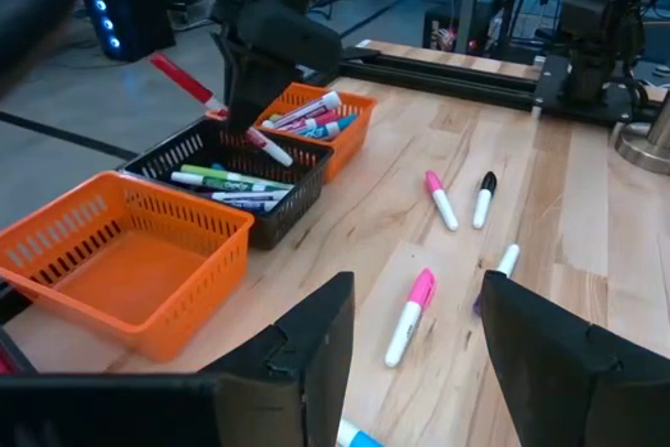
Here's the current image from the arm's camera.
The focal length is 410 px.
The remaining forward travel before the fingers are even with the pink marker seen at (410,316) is 0.157m.
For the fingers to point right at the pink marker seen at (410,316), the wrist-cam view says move down.
